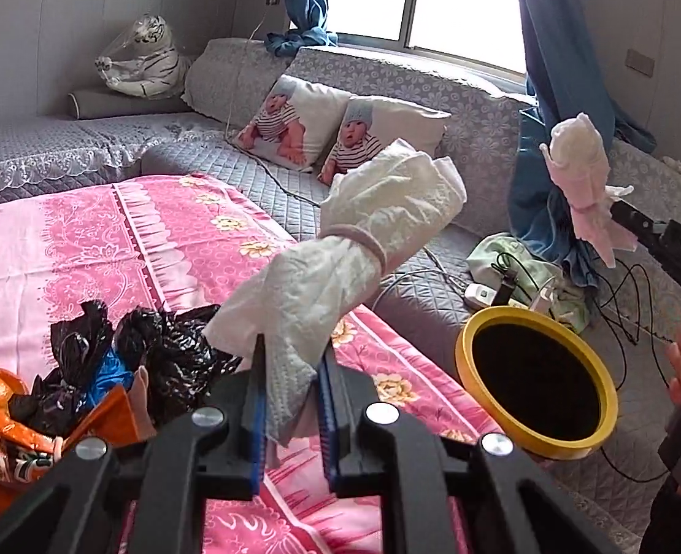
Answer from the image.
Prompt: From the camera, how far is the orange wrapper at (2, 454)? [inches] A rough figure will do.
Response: 5 inches.

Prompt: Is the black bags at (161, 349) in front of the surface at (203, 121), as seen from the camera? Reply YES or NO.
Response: YES.

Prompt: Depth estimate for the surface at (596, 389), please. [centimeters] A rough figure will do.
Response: 47 centimeters.

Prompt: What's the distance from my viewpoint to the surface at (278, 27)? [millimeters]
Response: 1953 millimeters.

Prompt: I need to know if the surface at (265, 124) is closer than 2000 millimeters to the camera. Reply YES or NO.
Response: YES.

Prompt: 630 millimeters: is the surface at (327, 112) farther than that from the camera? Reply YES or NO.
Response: YES.

